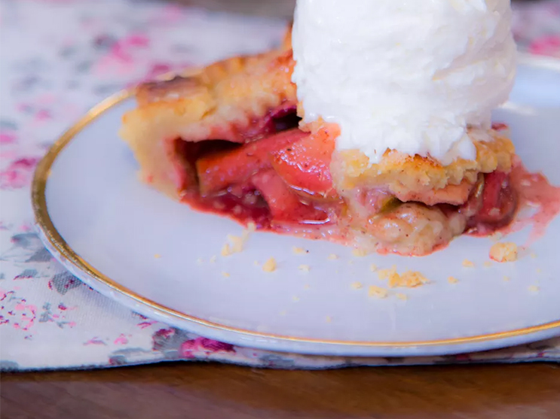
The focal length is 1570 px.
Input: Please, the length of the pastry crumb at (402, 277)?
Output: About 0.012 metres.
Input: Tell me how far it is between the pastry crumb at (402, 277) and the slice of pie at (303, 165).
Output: They're about 0.045 metres apart.
